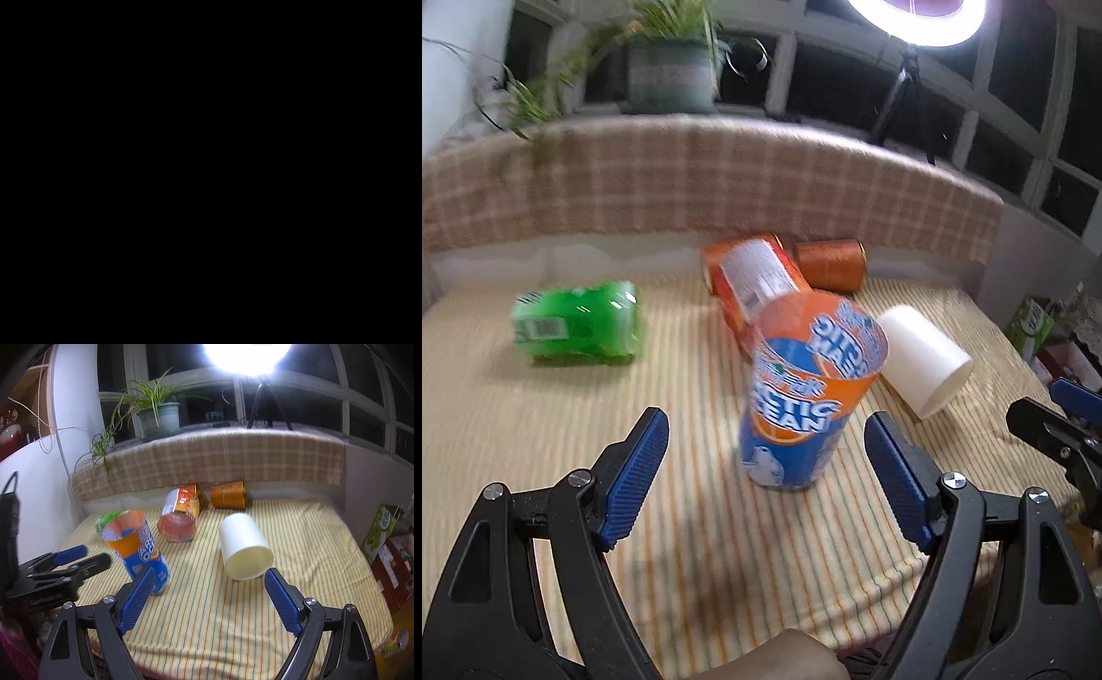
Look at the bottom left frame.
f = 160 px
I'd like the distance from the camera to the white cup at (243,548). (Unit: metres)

0.201

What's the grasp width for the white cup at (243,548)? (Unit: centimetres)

6.7

